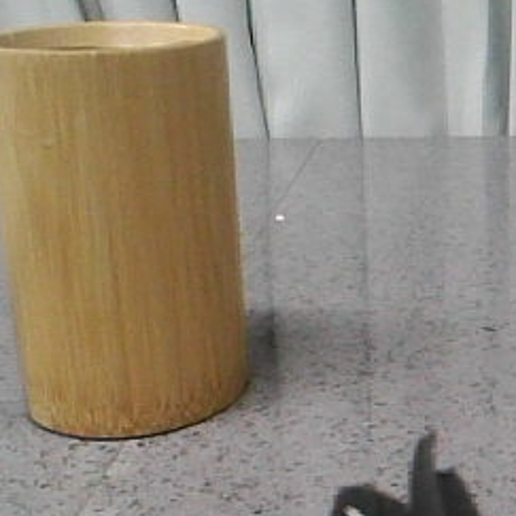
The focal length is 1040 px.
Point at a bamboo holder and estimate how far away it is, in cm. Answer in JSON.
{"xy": [105, 113], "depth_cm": 31.7}
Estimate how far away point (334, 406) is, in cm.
37.1
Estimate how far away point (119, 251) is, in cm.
33.2
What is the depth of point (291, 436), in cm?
35.2
